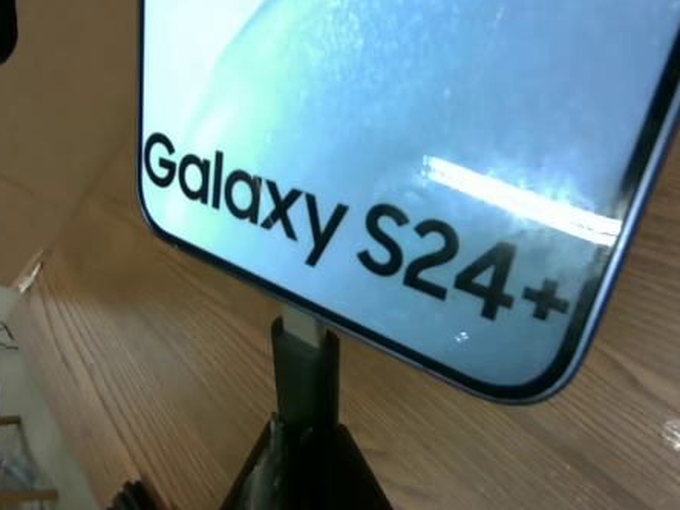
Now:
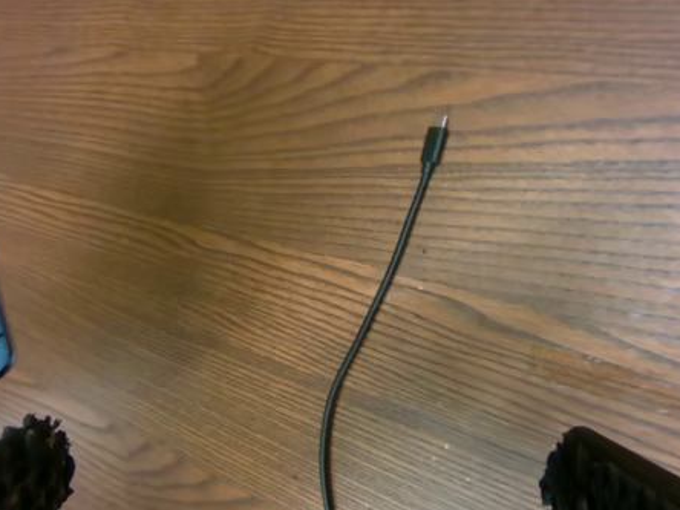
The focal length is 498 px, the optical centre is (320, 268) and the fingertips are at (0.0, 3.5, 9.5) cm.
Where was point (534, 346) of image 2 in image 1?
[673, 417]
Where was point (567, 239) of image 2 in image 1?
out of view
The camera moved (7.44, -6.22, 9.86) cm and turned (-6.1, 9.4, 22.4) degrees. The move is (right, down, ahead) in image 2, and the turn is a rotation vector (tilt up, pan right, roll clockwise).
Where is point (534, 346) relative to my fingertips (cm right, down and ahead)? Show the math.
In image 1: (673, 417)
Lens distortion: small
With the camera's turn undone = (673, 417) rotated by (6.1, -9.4, -22.4) degrees = (577, 236)
Disparity in y = 236 − 346 = -110 px
Pixels from centre = 236 − 268 = -32 px
Depth = (focal length × move down − pixels from centre × move ahead) ÷ disparity = (498 × (-6.22) − (-32) × 9.86) ÷ (-110) = (-3097.56 − (-315.52)) ÷ (-110) = -2782.04 ÷ (-110) = 25.3 cm
Right of the camera = (x − centre x) × depth ÷ focal length = (534 − 320) × 25.3 ÷ 498 = 10.9 cm
Down from the camera = (y − centre y) × depth ÷ focal length = (346 − 268) × 25.3 ÷ 498 = 4.0 cm
Offset = (right, down, depth) − fingertips = (10.9, 4.0, 25.3) − (0.0, 3.5, 9.5) = (10.9, 0.5, 15.8) cm
Would closing now pinch that exact spot? no
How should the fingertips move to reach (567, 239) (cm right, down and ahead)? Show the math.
In image 1: out of view, so can't triangulate
Depth ≈ 24.9 cm
Right of the camera ≈ 12.5 cm
Down from the camera ≈ -1.5 cm
Offset = (right, down, depth) − fingertips = (12.5, -1.5, 24.9) − (0.0, 3.5, 9.5) = (12.5, -5.0, 15.4) cm
Would closing now pinch that exact spot? no
